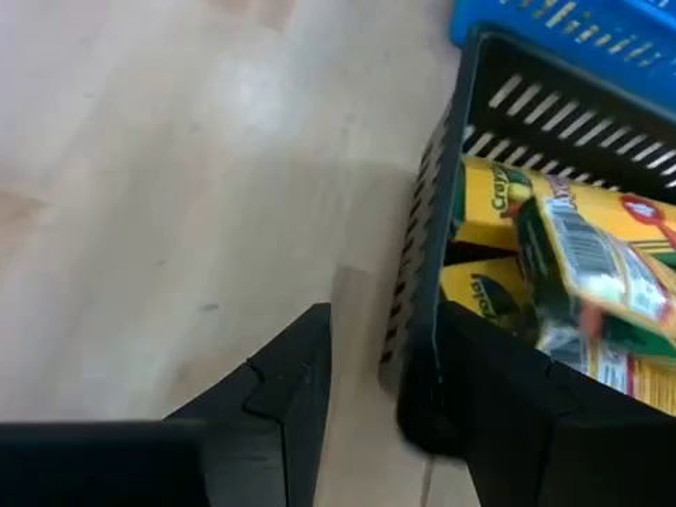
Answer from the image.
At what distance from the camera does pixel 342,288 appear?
~15.2 cm
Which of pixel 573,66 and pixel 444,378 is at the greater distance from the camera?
pixel 573,66
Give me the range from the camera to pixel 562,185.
~14.7 cm
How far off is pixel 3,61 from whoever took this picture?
~14.0 cm
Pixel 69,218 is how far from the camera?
~13.3 cm
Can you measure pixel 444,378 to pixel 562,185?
~8.6 cm
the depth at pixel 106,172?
~14.0 cm
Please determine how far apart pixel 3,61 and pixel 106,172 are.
~4.6 cm
